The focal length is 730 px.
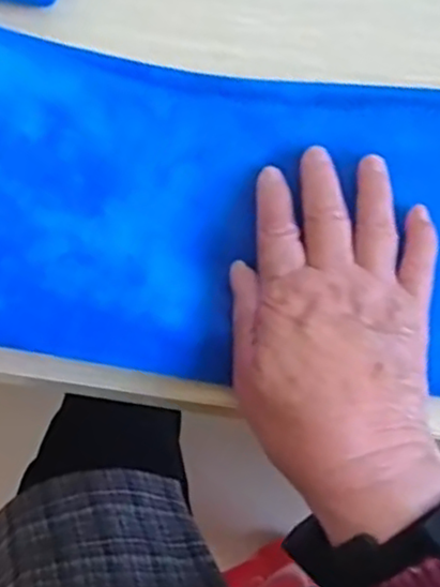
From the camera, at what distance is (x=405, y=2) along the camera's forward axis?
436 mm

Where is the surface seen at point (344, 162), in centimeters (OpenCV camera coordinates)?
(6.3, -6.5, 37.5)

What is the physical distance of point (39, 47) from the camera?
361 millimetres

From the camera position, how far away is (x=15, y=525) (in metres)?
0.556

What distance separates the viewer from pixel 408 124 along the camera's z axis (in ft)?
1.260

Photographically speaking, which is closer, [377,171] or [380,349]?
[380,349]

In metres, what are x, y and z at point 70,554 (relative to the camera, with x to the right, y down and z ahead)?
(-0.107, 0.186, 0.509)

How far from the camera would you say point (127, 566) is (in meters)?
0.506

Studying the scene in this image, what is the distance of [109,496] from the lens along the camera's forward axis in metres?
0.570

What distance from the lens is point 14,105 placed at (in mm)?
336

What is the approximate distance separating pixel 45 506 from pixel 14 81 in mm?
343

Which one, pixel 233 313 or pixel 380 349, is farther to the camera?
pixel 233 313

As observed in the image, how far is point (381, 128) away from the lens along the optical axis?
0.384 metres

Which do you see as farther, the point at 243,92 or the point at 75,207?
the point at 243,92

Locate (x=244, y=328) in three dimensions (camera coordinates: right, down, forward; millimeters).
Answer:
(11, 16, 326)

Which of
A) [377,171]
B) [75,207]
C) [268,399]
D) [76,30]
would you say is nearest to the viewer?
[268,399]

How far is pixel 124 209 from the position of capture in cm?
34.3

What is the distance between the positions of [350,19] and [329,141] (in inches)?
3.78

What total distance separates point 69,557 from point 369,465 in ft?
1.016

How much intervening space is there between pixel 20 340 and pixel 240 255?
0.363 feet

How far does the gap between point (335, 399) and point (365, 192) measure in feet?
0.379

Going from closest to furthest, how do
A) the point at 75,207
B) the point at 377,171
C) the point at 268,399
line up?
1. the point at 268,399
2. the point at 75,207
3. the point at 377,171

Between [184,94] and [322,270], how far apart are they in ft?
0.412
